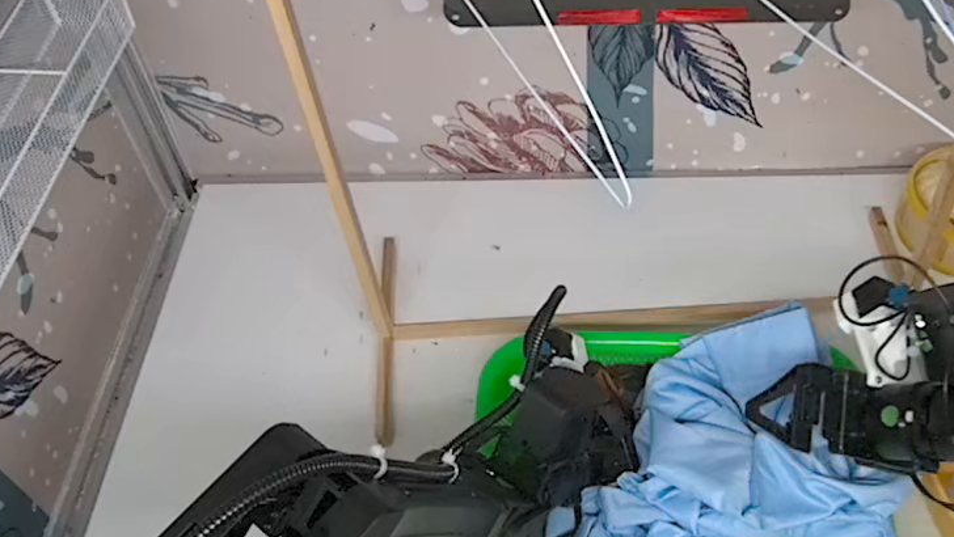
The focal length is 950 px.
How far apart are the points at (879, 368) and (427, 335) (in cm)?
52.3
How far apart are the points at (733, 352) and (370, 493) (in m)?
0.471
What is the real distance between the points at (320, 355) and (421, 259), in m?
0.167
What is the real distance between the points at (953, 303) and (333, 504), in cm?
41.5
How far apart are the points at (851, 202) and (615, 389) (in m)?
0.454
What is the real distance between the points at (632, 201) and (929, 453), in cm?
28.3
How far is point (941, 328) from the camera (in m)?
0.650
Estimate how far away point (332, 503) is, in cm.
54.6
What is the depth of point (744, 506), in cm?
78.1
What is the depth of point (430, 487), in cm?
60.8
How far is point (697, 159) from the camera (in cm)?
127.2
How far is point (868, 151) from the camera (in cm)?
126.7
